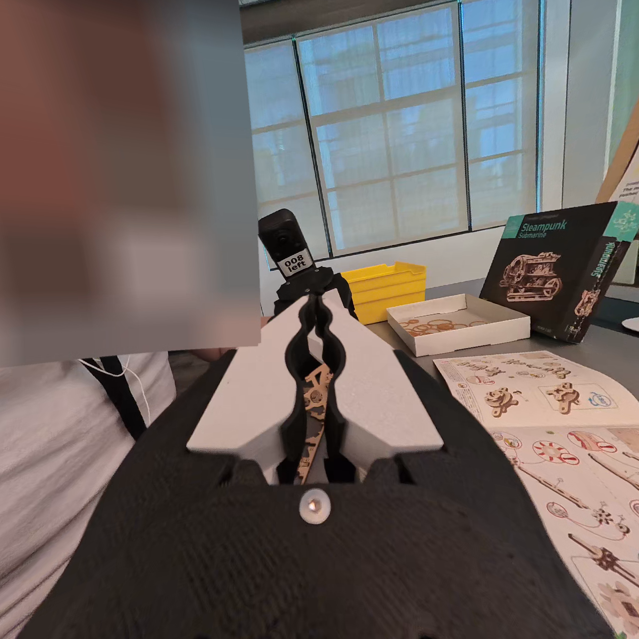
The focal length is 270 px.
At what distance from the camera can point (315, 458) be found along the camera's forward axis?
0.252 m

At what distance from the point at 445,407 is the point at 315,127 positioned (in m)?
3.337

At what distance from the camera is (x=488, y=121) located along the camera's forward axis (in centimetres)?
272.7

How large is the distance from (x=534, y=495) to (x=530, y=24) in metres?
4.167

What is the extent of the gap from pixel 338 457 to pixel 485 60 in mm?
3884

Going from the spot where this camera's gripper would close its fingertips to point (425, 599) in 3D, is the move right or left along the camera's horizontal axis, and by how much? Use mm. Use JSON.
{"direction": "right", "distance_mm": 17}

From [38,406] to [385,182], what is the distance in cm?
321.4

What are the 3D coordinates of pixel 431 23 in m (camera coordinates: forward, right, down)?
(2.534, 1.055, -2.801)

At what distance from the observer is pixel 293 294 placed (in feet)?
1.031

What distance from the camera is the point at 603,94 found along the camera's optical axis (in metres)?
2.290

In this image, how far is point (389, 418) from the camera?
0.232 feet

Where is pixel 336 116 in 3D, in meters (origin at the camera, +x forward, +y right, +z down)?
(2.727, 0.178, -2.063)

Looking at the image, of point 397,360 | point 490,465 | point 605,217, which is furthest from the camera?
point 605,217

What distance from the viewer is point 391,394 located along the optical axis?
78 mm

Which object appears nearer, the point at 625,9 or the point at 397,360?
the point at 397,360

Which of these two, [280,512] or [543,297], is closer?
[280,512]

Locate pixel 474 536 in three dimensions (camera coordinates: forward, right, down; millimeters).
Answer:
(46, 27, 37)

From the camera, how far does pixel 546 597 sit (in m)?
0.040

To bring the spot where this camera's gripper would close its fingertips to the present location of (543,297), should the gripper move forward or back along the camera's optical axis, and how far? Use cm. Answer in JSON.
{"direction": "forward", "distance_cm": 22.6}

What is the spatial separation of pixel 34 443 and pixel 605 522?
1.254 ft

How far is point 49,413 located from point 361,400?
26.5 cm

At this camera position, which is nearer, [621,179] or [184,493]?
[184,493]

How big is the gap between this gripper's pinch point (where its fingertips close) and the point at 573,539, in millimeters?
204

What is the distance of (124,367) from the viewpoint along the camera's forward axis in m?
0.283

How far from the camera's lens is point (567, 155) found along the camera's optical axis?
8.792ft

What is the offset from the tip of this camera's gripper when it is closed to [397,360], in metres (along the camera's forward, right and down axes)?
(-0.063, 0.028, 0.027)

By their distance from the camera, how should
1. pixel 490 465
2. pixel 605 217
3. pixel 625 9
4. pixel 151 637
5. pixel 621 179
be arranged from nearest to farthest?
pixel 151 637, pixel 490 465, pixel 605 217, pixel 621 179, pixel 625 9
